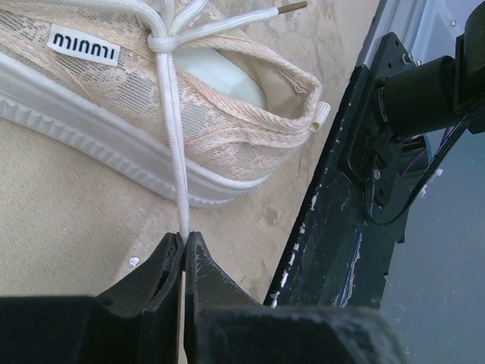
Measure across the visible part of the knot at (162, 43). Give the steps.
Real span ≈ 1.2 cm
Edges: (148, 43), (179, 45)
Span in pixels = √((179 − 148)² + (45 − 43)²) = 31 px
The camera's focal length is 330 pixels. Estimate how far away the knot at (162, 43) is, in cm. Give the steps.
Depth = focal length × real span / span in pixels = 330 × 1.2 / 31 = 12.8 cm
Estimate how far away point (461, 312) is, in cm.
37.2
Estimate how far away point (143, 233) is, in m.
0.18
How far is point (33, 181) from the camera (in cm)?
15.6
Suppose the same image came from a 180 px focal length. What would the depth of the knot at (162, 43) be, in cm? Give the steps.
Depth = focal length × real span / span in pixels = 180 × 1.2 / 31 = 7.0 cm
